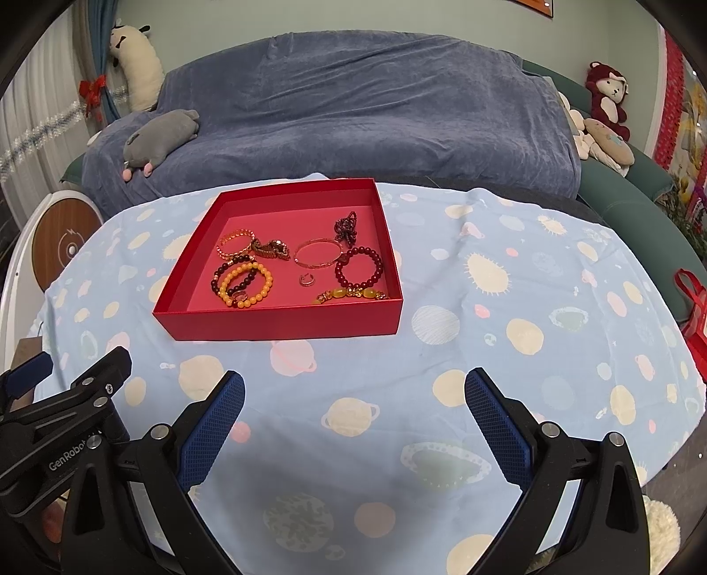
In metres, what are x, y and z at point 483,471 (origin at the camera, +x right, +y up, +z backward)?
(0.101, -0.136, -0.166)

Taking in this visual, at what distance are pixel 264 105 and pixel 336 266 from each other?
119.3 centimetres

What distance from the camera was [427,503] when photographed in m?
0.155

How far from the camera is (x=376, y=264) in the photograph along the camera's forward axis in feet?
1.042

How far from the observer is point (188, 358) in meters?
0.239

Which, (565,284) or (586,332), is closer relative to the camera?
(586,332)

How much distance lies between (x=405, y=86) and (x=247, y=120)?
758 mm

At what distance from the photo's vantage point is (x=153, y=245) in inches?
14.93

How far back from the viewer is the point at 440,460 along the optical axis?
177 mm

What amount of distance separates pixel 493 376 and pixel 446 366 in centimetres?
4.7

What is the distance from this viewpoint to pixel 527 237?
0.365m

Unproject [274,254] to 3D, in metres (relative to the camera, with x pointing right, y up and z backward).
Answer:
(-0.102, 0.054, -0.333)

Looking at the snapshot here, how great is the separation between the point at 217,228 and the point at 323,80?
3.522 feet

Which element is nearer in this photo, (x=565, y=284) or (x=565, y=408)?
(x=565, y=408)

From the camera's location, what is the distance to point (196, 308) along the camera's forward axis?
0.282 m

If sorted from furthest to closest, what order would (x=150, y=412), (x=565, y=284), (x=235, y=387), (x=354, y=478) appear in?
(x=565, y=284) → (x=150, y=412) → (x=354, y=478) → (x=235, y=387)

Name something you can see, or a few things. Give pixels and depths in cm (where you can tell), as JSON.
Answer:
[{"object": "thin pink bangle", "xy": [318, 254]}, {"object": "gold chain bracelet", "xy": [236, 243]}, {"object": "small ring", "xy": [305, 279]}, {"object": "shallow red box", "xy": [283, 325], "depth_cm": 23.6}, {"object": "yellow bead bracelet", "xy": [245, 284]}, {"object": "red bag", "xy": [697, 311]}]

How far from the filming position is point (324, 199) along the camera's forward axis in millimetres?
399
